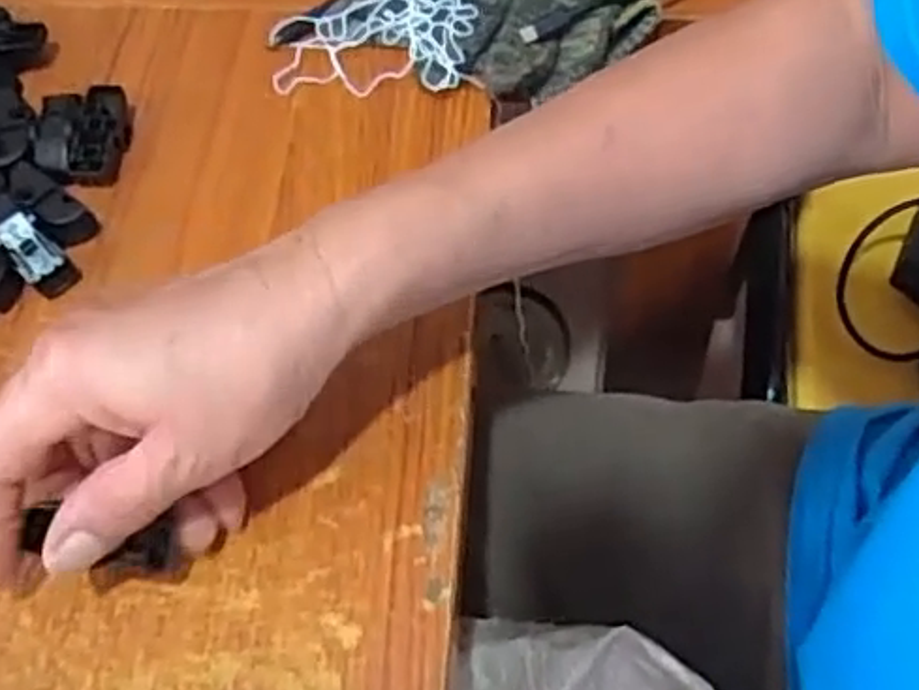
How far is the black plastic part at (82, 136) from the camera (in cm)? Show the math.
Edges: (93, 85), (93, 187)
Real span ≈ 4.5 cm
Apparent span = 187 - 85 = 102 px
Focal length ≈ 1050 px
Distance from the camera = focal length · real span / apparent span = 1050 · 4.5 / 102 = 46.3 cm
